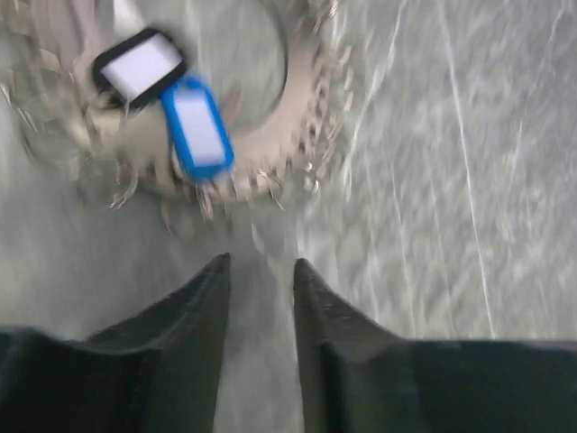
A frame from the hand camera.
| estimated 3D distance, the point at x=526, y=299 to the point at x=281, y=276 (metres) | 0.22 |
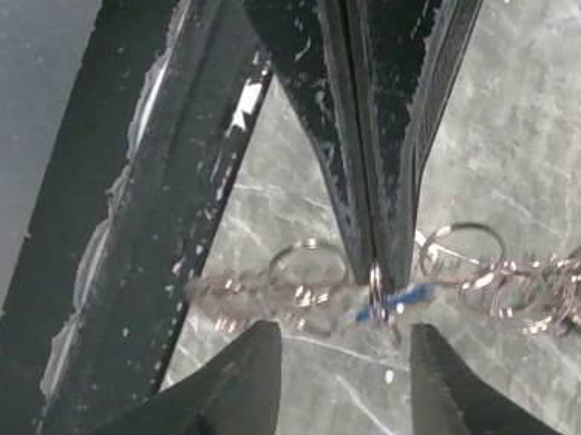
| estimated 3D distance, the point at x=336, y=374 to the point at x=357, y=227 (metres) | 0.28 |
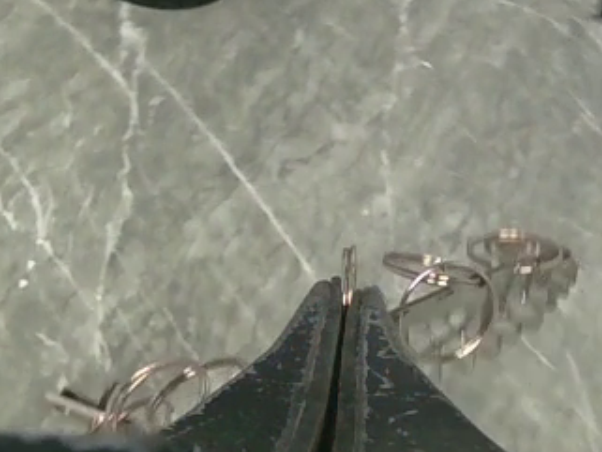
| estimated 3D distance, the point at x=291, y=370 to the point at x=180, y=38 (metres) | 0.43 |
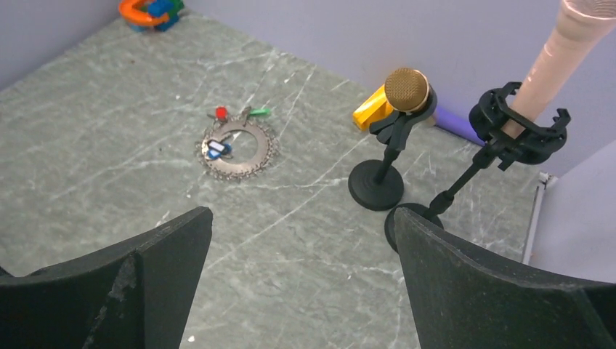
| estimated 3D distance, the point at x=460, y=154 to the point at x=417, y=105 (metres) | 0.39 |
